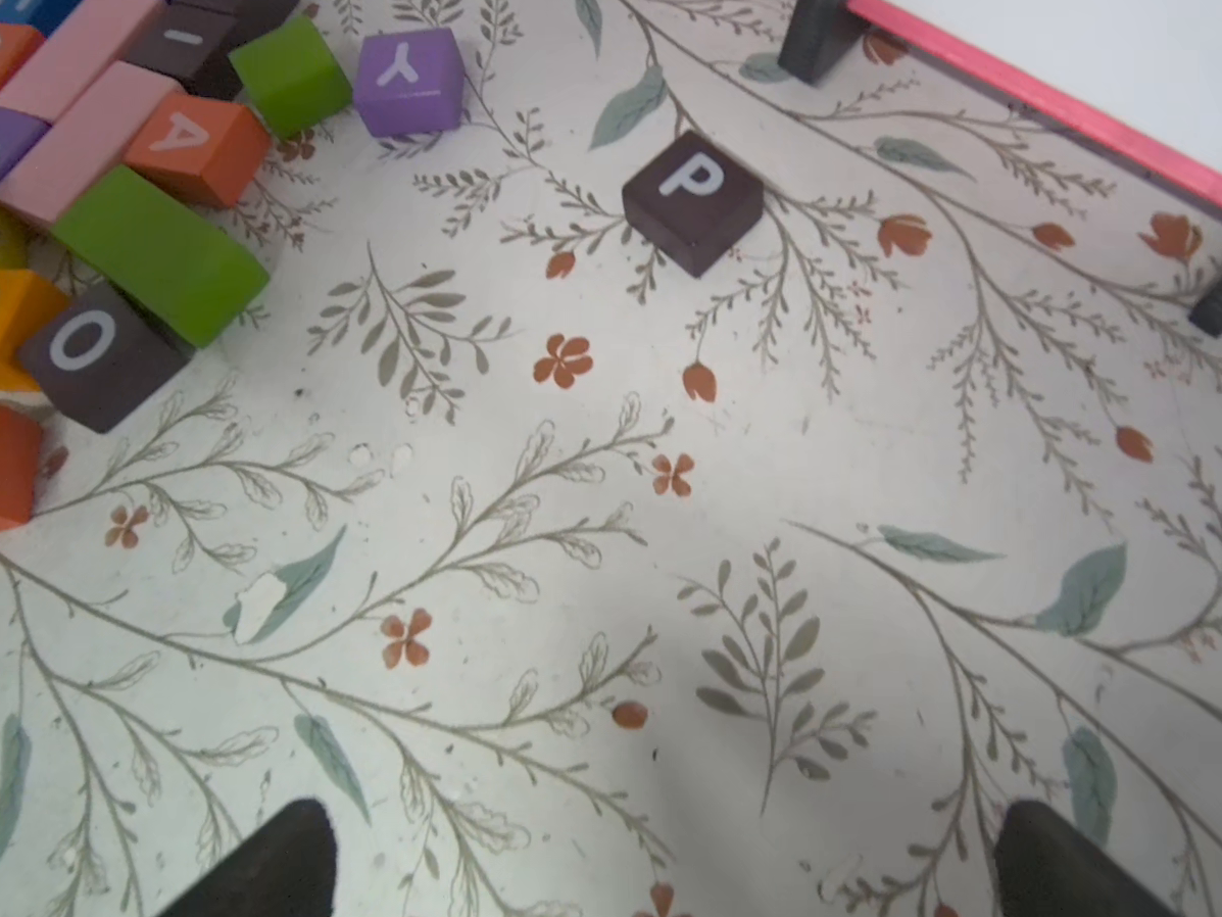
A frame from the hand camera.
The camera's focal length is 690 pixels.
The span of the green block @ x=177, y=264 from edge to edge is 3 centimetres.
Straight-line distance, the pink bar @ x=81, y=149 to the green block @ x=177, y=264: 7 centimetres.
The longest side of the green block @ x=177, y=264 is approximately 6 centimetres.
